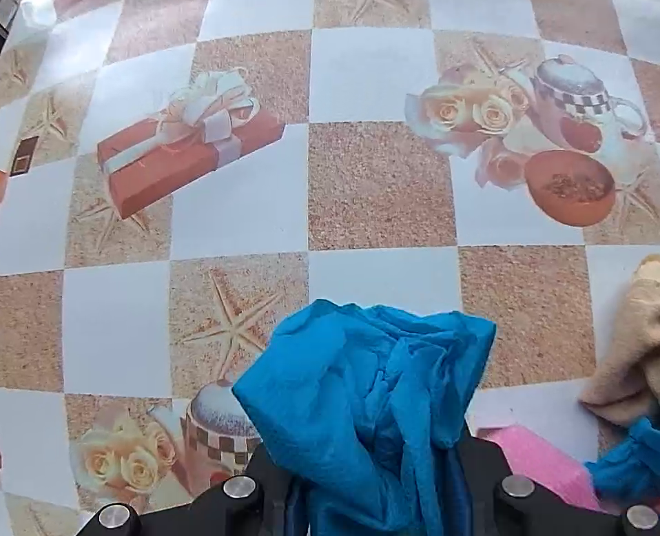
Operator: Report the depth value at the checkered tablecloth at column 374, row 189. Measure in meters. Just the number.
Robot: 0.185
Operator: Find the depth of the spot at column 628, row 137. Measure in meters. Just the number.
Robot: 0.185
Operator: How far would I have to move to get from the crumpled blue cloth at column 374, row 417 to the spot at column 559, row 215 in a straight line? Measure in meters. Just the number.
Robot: 0.152
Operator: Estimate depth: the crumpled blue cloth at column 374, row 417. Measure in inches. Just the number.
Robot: 3.1
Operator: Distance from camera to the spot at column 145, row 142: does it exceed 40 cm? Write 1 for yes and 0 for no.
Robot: 0
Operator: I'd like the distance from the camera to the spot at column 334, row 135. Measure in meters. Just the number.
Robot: 0.191
